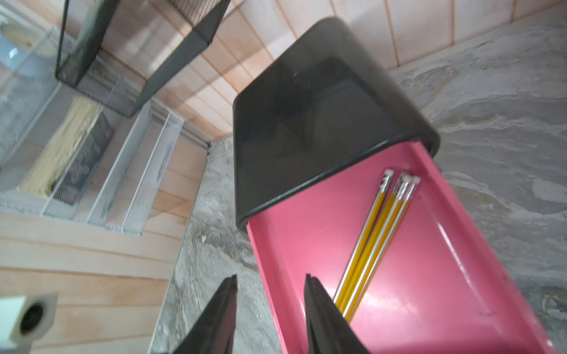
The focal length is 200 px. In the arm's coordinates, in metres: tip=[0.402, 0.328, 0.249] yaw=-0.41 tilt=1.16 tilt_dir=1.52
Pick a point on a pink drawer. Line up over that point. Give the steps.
Pink drawer: pixel (444, 245)
Spot straight below the gripper: (362, 298)
Gap right in the image ≈ 0.072 m
Gap up in the image ≈ 0.031 m
Image right, in the arm's axes = (cos(yaw), sin(yaw)) = (cos(-0.41), sin(-0.41)) = (0.917, -0.399)
Image up, in the arm's axes = (-sin(yaw), cos(yaw)) = (0.399, 0.917)
Move = gap right × image right + gap up × image up = 0.072 × (0.917, -0.399) + 0.031 × (0.399, 0.917) = (0.078, 0.000) m
Goal = tip + move = (0.402, 0.328) + (0.078, 0.000) = (0.480, 0.328) m
Length of the move = √(0.078² + 0.000²) = 0.078 m
Lined up before the move (within 0.02 m)? 0.078 ≥ 0.02, so no
